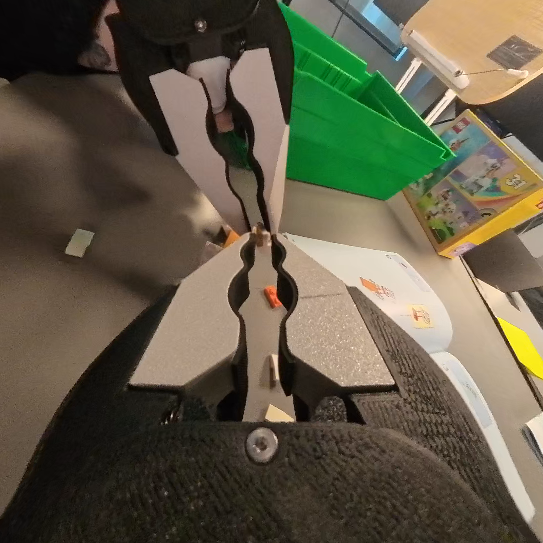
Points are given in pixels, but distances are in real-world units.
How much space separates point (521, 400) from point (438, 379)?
0.364 metres

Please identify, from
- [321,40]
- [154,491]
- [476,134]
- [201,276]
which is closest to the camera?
[154,491]

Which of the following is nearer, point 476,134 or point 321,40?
point 321,40

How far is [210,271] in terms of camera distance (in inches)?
4.07

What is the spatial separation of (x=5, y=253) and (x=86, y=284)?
38 millimetres

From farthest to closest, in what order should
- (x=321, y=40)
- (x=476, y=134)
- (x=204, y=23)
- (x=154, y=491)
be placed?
(x=476, y=134)
(x=321, y=40)
(x=204, y=23)
(x=154, y=491)

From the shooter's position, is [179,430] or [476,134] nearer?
[179,430]

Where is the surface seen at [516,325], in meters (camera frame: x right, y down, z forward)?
(0.380, 0.082, 0.430)

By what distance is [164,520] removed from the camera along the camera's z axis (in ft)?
0.141

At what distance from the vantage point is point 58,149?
171 millimetres

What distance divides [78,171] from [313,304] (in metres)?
0.180

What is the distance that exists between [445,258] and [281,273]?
0.427m

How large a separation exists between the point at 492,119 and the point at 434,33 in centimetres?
130.3

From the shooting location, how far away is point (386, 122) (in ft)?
0.856

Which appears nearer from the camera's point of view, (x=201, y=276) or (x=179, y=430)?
(x=179, y=430)

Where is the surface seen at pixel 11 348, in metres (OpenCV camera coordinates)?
(-0.110, 0.032, 0.112)

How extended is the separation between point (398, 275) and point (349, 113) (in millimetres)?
168

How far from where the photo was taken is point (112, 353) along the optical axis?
72 millimetres

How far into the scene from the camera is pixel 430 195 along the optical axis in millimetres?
447

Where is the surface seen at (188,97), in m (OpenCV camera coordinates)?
(-0.044, -0.092, 0.136)

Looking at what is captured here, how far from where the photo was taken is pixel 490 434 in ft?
0.786

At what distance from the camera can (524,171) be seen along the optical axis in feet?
1.126

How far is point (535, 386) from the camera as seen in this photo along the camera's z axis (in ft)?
1.146
